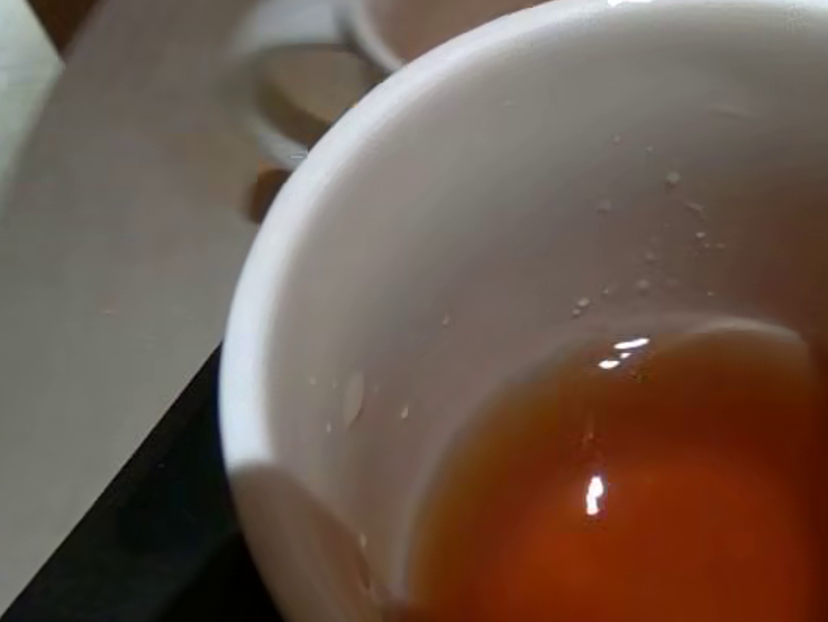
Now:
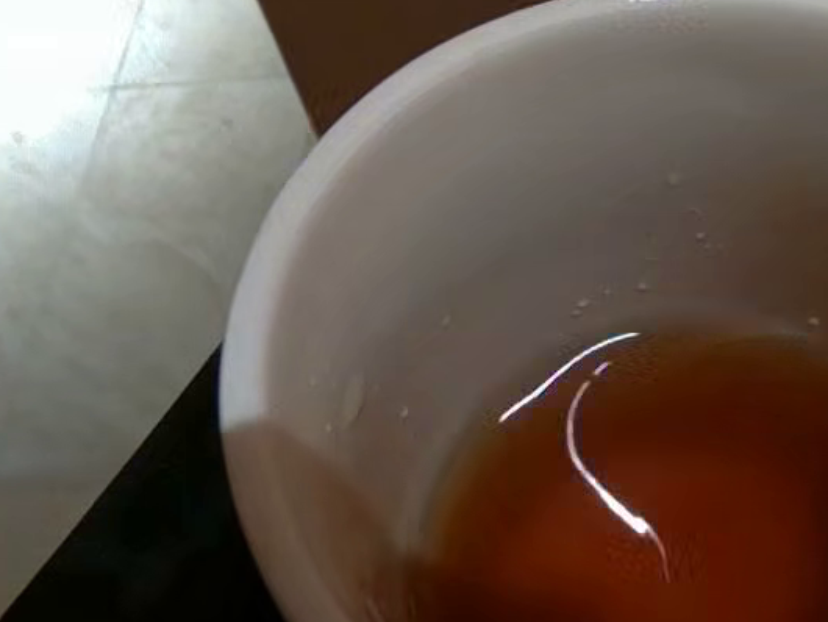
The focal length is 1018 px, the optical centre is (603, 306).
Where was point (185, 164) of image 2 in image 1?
[2, 151]
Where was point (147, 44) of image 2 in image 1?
out of view
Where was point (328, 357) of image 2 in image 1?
on the gripper
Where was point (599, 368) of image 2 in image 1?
moved
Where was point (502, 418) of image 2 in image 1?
moved
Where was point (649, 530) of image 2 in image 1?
moved
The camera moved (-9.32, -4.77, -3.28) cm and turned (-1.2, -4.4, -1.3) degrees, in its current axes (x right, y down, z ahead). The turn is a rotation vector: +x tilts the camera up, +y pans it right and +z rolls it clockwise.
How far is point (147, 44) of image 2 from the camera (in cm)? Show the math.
Match in image 1: out of view, so can't triangulate
Depth ≈ 149.4 cm
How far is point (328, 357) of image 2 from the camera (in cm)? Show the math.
Match in image 1: it moves with the camera, so can't triangulate
Depth ≈ 7.8 cm
